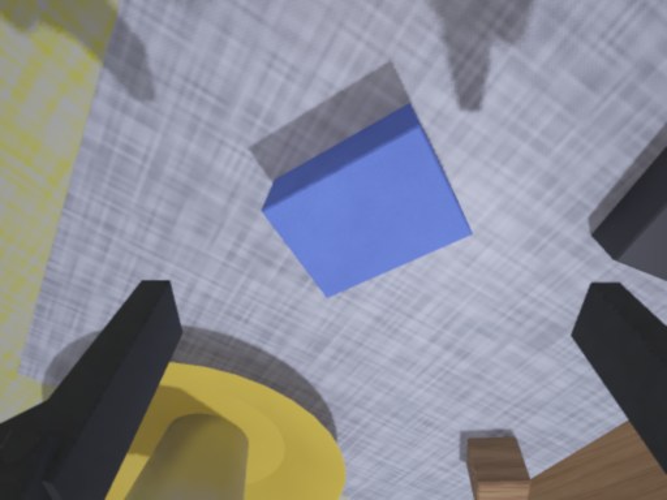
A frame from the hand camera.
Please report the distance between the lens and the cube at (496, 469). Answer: Close to 24.1 cm.
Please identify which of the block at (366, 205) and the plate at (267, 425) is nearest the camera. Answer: The closer one is the block.
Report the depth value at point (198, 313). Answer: Depth: 21.7 cm.
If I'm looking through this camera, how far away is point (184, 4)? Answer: I'd say 14.3 cm.
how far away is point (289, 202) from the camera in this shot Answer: I'd estimate 14.7 cm.
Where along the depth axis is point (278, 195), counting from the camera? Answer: Close to 15.3 cm.
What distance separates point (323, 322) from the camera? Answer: About 21.6 cm.
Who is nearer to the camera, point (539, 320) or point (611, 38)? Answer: Closer: point (611, 38)
